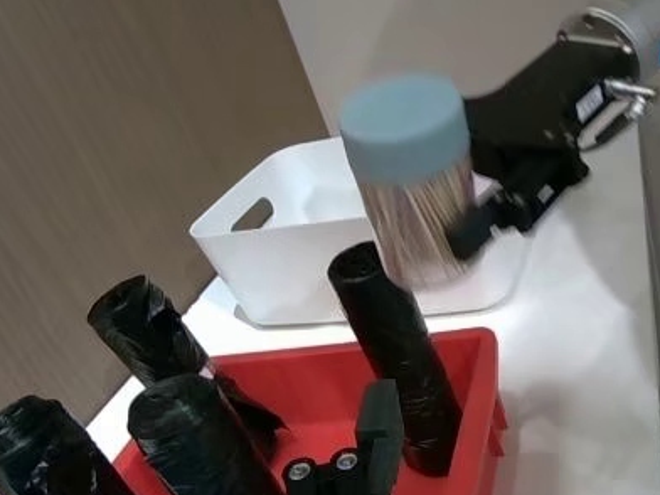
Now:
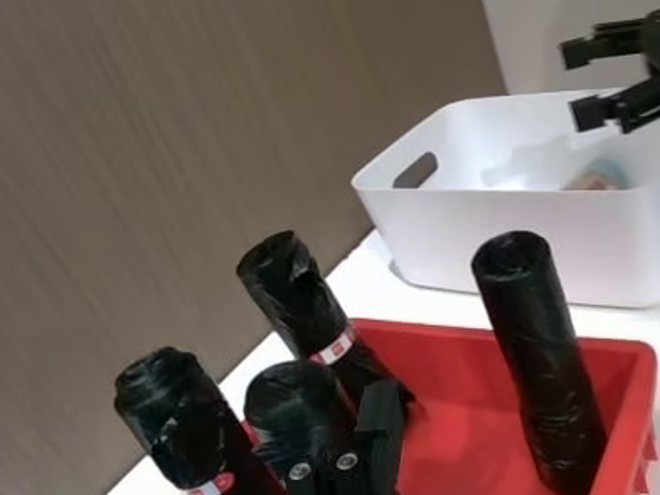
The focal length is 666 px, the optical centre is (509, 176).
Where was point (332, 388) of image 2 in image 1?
[216, 397]
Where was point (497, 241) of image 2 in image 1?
[347, 252]
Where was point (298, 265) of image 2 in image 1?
[154, 304]
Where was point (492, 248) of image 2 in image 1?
[344, 256]
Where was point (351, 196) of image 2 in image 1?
[188, 247]
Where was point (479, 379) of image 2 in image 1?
[340, 392]
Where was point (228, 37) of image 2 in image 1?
[38, 99]
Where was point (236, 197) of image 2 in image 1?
[61, 262]
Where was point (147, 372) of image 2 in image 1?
[8, 423]
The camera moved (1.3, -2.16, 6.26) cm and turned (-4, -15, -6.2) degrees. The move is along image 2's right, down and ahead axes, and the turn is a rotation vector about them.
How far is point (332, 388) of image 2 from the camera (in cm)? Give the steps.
Match in image 1: (216, 397)
Lens distortion: small
Corrected for the turn = (216, 397) rotated by (4, 15, 6.2) degrees = (392, 311)
Disparity in y = 311 - 388 = -77 px
Pixels from centre = 311 - 176 = 135 px
Depth = (focal length · move down - pixels from centre · move ahead) / disparity = (666 · (-2.16) - 135 · 6.26) / (-77) = (-1438.56 - 845.1) / (-77) = -2283.66 / (-77) = 29.7 cm
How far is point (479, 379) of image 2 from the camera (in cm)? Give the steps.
Match in image 1: (340, 392)
Lens distortion: small
Corrected for the turn = (340, 392) rotated by (4, 15, 6.2) degrees = (501, 326)
Disparity in y = 326 - 379 = -53 px
Pixels from centre = 326 - 176 = 150 px
Depth = (focal length · move down - pixels from centre · move ahead) / disparity = (666 · (-2.16) - 150 · 6.26) / (-53) = (-1438.56 - 939) / (-53) = -2377.56 / (-53) = 44.9 cm
